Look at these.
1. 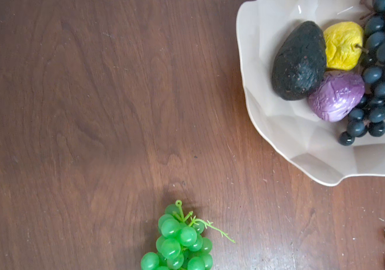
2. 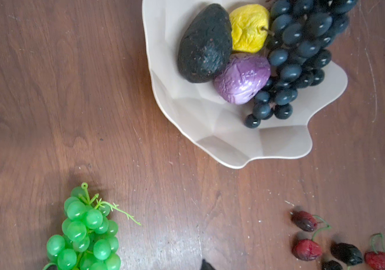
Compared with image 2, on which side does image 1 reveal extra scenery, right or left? Left.
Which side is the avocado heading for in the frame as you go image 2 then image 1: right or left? Right.
